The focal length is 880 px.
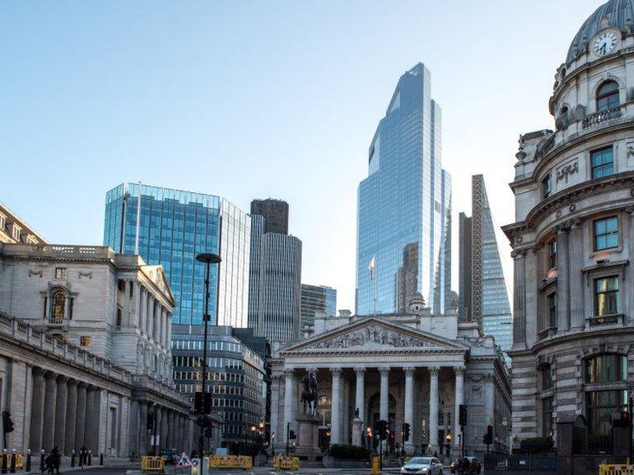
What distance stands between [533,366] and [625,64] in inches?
799

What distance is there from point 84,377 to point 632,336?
45742 millimetres

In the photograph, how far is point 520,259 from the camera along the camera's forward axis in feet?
198

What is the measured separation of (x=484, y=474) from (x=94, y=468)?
97.1 feet

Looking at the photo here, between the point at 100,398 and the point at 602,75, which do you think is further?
the point at 100,398

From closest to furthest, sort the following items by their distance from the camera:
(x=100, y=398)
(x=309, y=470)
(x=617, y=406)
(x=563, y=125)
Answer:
(x=617, y=406) < (x=563, y=125) < (x=309, y=470) < (x=100, y=398)

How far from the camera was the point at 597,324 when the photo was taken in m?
49.9

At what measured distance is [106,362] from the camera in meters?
80.9

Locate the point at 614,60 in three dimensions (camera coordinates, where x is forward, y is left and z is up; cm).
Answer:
(5467, -1880, 1123)

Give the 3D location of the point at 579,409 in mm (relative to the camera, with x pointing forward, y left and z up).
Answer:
(49369, -14976, -9826)

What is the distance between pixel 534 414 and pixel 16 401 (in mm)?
33862

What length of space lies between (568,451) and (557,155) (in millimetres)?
20355

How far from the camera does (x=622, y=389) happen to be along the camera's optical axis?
4778 centimetres

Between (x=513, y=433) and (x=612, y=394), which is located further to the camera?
(x=513, y=433)

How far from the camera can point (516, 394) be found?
5808cm

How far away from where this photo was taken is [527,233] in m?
60.2

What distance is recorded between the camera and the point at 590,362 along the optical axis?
49.9m

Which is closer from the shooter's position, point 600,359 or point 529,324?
point 600,359

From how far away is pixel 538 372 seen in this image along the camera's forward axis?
56095mm

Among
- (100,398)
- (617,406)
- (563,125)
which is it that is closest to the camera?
(617,406)

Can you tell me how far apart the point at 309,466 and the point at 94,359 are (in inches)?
822

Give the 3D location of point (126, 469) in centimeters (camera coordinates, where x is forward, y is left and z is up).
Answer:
(6201, 1327, -1624)

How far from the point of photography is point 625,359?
47988 millimetres
